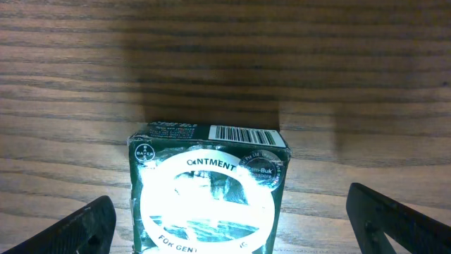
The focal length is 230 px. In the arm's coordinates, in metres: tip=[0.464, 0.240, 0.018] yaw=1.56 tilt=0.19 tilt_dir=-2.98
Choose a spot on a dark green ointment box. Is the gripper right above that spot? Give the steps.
Dark green ointment box: at (208, 190)
Spot straight below the gripper: (222, 210)
Offset right in the picture ≈ -0.006 m
Offset up in the picture ≈ 0.012 m
Picture right, in the arm's axes = (cos(yaw), sin(yaw)) = (cos(1.56), sin(1.56)) = (0.011, 1.000)
Picture up, in the arm's axes = (-sin(yaw), cos(yaw)) = (-1.000, 0.011)
Move = offset right * picture right + offset up * picture up = -0.006 * (0.011, 1.000) + 0.012 * (-1.000, 0.011) = (-0.012, -0.006) m
Target = tip + move = (0.464, 0.240) + (-0.012, -0.006) = (0.452, 0.234) m
Length of the move = sqrt((-0.012)^2 + (-0.006)^2) = 0.013 m
Lined up (within 0.02 m)? 0.013 < 0.02, so yes
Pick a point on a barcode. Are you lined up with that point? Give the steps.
Barcode: at (243, 133)
Spot straight below the gripper: (222, 210)
Offset right in the picture ≈ 0.008 m
Offset up in the picture ≈ 0.029 m
Picture right, in the arm's axes = (cos(yaw), sin(yaw)) = (cos(1.56), sin(1.56)) = (0.011, 1.000)
Picture up, in the arm's axes = (-sin(yaw), cos(yaw)) = (-1.000, 0.011)
Move = offset right * picture right + offset up * picture up = 0.008 * (0.011, 1.000) + 0.029 * (-1.000, 0.011) = (-0.029, 0.008) m
Target = tip + move = (0.464, 0.240) + (-0.029, 0.008) = (0.435, 0.248) m
Length of the move = sqrt((-0.029)^2 + 0.008^2) = 0.030 m
Lined up (within 0.02 m)? 0.030 >= 0.02, so no
